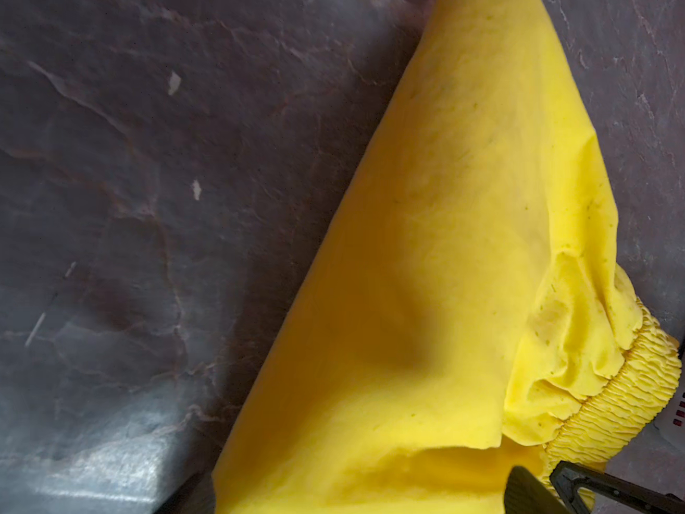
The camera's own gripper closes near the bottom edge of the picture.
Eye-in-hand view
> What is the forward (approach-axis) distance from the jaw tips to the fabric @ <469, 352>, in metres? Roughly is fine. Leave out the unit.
0.04
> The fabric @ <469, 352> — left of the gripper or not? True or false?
false
